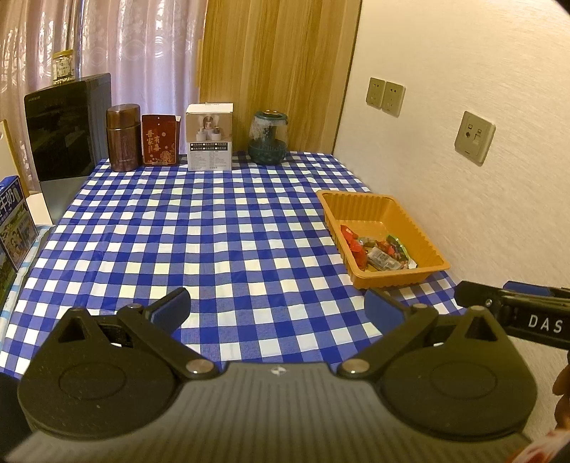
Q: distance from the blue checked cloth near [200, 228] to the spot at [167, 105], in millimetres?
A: about 1270 mm
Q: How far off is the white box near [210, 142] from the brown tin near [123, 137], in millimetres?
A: about 265 mm
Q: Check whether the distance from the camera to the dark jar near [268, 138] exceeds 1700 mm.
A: no
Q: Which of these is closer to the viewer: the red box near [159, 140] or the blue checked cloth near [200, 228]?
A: the blue checked cloth
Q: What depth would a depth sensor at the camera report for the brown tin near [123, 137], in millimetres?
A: about 645 mm
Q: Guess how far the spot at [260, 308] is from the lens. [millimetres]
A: about 391 mm
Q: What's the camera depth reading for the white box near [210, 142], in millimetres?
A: about 708 mm
